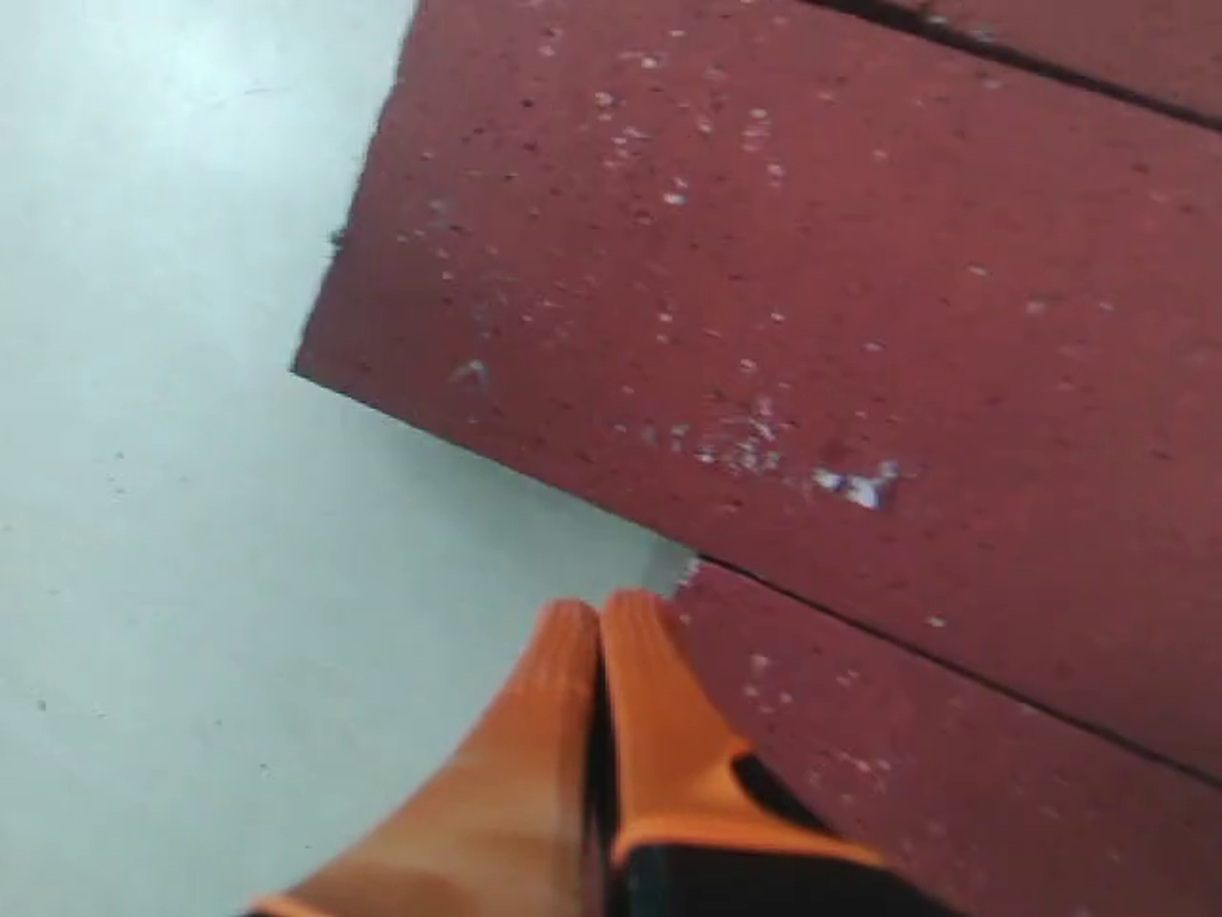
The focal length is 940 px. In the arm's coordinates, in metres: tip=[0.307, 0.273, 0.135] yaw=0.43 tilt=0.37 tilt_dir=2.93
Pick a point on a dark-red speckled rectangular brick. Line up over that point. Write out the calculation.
Dark-red speckled rectangular brick: pixel (707, 262)
Spot straight below the gripper: (726, 507)
Error right in the image ≈ -0.007 m
Error up in the image ≈ 0.054 m
Image right, in the arm's axes = (cos(yaw), sin(yaw)) = (cos(0.43), sin(0.43)) = (0.909, 0.417)
Image up, in the arm's axes = (-sin(yaw), cos(yaw)) = (-0.417, 0.909)
Move = error right × image right + error up × image up = -0.007 × (0.909, 0.417) + 0.054 × (-0.417, 0.909) = (-0.029, 0.046) m
Goal = tip + move = (0.307, 0.273) + (-0.029, 0.046) = (0.278, 0.319) m
Distance to move = √((-0.029)² + 0.046²) = 0.054 m
Lined up before moving (within 0.02 m)? 0.054 ≥ 0.02, so no
